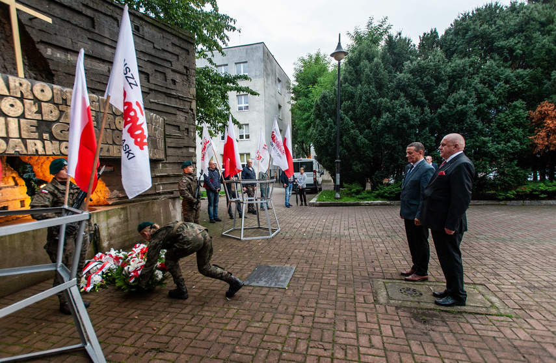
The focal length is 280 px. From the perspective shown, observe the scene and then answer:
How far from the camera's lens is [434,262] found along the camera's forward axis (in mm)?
4797

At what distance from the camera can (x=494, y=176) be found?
11461 millimetres

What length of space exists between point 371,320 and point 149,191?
5.29 metres

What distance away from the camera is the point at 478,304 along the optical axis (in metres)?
3.36

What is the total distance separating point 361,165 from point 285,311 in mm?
10998

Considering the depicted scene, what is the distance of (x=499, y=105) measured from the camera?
38.3ft

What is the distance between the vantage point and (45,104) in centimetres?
438

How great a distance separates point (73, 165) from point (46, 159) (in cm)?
305

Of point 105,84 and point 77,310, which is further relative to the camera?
point 105,84

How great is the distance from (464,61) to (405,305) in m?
12.2

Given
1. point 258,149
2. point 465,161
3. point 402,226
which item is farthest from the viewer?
point 258,149

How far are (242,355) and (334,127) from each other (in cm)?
1283

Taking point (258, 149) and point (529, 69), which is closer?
point (258, 149)

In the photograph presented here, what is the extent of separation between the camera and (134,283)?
3.82 meters

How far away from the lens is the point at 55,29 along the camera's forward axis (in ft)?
15.7

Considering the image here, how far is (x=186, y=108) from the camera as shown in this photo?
301 inches

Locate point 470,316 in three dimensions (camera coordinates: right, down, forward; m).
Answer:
(2.12, 1.49, 3.11)

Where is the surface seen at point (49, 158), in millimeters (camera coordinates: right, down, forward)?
(-3933, -391, 4848)

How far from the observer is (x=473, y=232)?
6883mm

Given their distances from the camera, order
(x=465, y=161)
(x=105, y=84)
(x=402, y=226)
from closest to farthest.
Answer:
(x=465, y=161), (x=105, y=84), (x=402, y=226)

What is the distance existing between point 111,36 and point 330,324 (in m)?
6.45

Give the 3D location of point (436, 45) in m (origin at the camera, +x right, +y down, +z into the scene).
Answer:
(7.71, -6.57, 13.71)

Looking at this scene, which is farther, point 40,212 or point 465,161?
point 465,161
